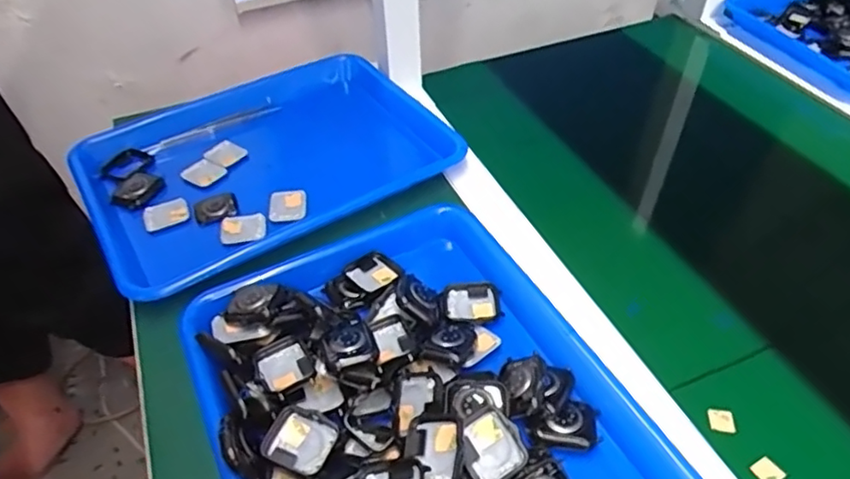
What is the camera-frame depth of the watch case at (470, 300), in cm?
47.5
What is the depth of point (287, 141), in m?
0.585
